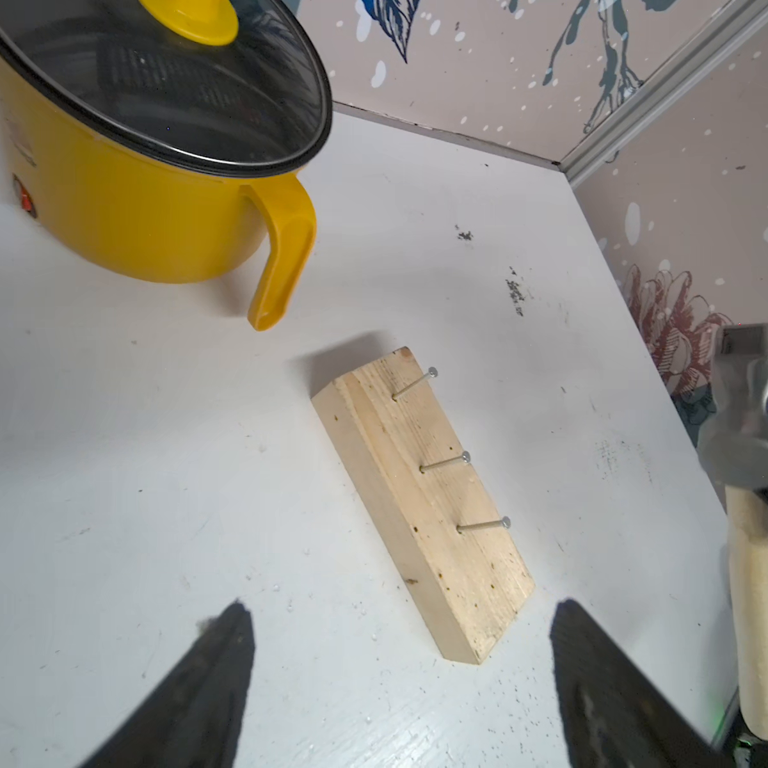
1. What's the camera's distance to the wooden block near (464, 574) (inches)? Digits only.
11.8
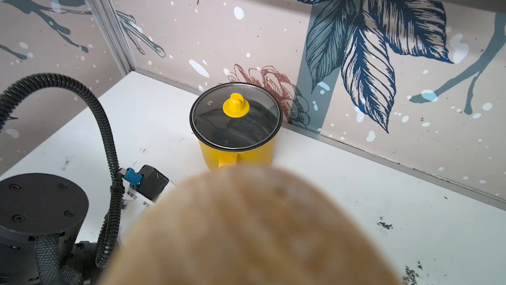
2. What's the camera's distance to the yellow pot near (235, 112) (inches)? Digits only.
15.8
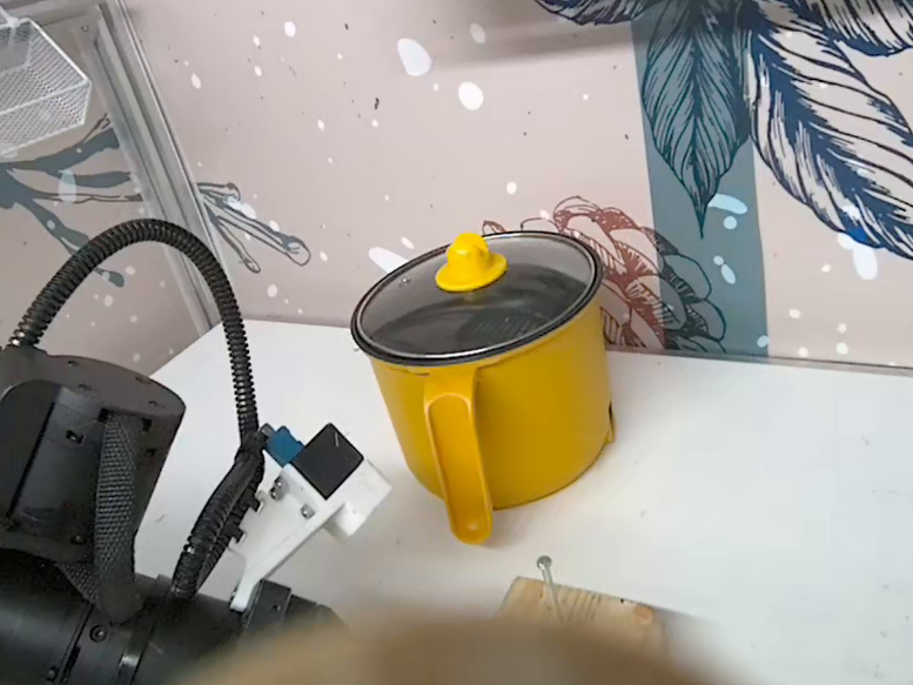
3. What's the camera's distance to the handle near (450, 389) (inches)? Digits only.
17.9
